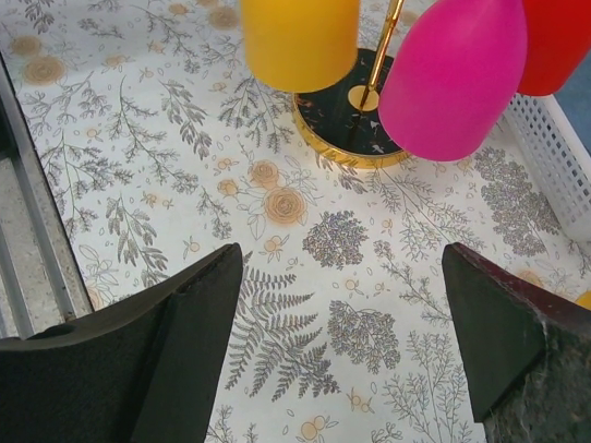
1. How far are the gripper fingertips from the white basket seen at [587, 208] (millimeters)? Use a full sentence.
From the fingertips, the distance to the white basket seen at [587, 208] comes to 329 mm.
